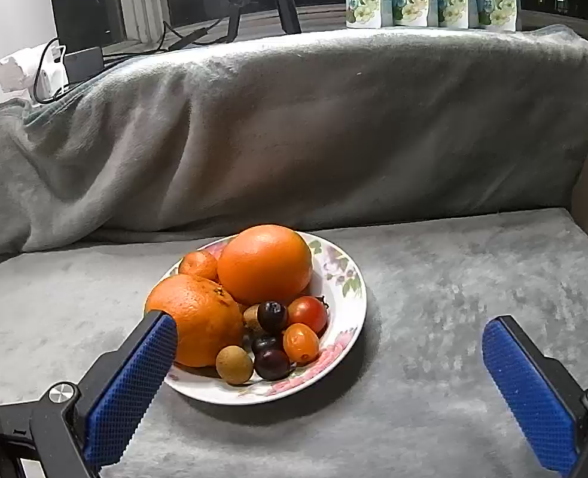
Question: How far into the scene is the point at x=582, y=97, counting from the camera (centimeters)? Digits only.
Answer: 26.7

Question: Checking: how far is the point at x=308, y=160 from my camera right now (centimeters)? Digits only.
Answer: 34.4

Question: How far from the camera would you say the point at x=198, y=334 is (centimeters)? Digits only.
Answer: 22.9

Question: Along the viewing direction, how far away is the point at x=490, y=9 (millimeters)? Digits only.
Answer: 381

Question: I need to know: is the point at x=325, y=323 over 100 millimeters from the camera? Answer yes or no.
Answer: Yes.

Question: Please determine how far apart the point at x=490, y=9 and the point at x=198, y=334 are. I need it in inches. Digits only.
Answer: 20.5

